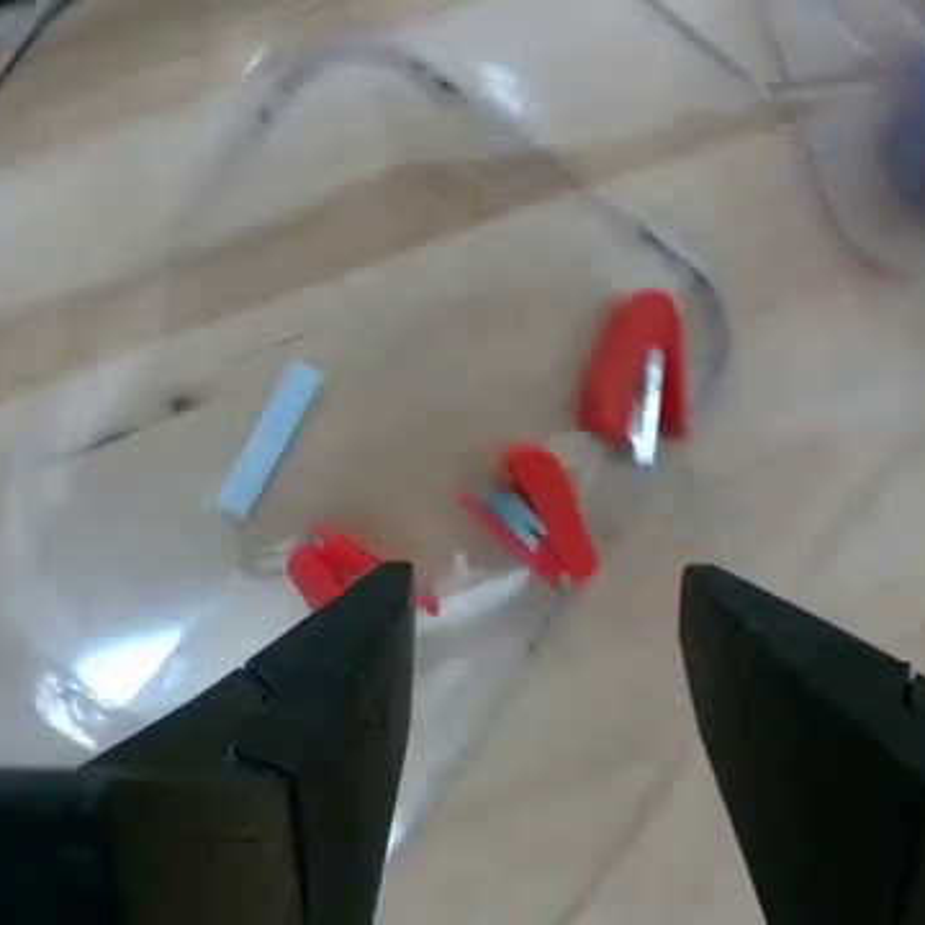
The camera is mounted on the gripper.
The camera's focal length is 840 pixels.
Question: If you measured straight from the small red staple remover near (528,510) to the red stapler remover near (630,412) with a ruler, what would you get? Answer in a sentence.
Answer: The distance is about 1.6 inches.

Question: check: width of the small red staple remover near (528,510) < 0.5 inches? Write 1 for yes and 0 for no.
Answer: 0

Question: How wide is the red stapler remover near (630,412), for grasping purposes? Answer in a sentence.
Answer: I'd say 1.1 inches.

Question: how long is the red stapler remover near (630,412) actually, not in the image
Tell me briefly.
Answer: Maybe 1.8 inches.

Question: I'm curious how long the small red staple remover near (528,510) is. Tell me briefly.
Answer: close to 1.4 inches

